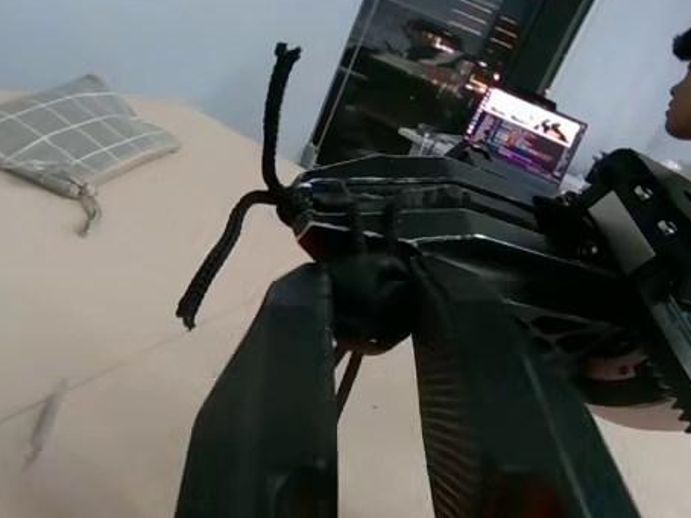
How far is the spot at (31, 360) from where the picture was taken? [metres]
0.286 metres
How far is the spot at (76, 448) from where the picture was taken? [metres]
0.252 metres
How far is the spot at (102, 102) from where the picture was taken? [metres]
0.574 metres
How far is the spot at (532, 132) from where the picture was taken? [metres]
1.291 metres
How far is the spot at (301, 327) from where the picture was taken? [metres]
0.077 metres
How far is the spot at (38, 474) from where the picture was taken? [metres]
0.234 metres
